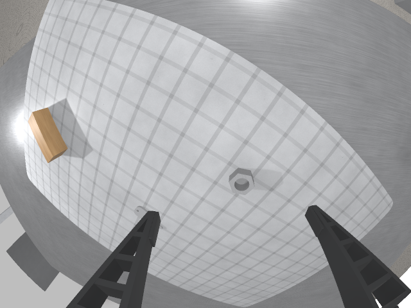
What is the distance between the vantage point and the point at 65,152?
0.241 metres

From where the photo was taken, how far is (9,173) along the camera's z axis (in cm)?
35.1

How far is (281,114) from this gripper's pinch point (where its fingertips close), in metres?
0.118

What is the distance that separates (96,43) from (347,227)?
17.67 inches

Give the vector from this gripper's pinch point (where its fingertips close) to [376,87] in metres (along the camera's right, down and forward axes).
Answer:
(0.181, -0.115, 0.031)

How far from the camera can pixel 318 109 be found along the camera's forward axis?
6.30 inches

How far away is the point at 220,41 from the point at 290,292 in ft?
1.651

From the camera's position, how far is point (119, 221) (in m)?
0.277

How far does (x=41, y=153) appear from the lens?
260mm

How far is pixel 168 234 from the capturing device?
0.872 ft

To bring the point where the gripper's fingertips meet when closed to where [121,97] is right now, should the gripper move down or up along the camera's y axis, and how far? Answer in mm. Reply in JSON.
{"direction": "up", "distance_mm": 103}

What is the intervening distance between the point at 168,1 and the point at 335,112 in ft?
0.708

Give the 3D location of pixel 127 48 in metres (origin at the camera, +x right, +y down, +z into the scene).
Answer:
(-0.089, -0.119, 0.166)

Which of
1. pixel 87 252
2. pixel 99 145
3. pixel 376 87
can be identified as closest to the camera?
pixel 376 87

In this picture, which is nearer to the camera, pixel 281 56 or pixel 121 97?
pixel 281 56

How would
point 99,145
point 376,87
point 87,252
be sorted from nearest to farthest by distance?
point 376,87, point 99,145, point 87,252

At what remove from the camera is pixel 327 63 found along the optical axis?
5.48 inches

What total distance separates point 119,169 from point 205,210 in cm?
13.0

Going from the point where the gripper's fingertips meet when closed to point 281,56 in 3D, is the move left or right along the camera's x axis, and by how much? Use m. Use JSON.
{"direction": "right", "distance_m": 0.054}

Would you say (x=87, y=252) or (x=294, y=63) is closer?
(x=294, y=63)

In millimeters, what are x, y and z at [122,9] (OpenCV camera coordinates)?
(-97, -168, 146)

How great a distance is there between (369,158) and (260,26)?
0.209 metres

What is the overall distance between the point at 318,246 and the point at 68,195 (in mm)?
474

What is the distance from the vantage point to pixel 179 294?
371mm

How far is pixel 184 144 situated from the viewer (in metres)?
0.200

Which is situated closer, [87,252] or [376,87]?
[376,87]

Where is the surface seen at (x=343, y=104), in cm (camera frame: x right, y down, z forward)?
(15.1, -5.4, 15.1)
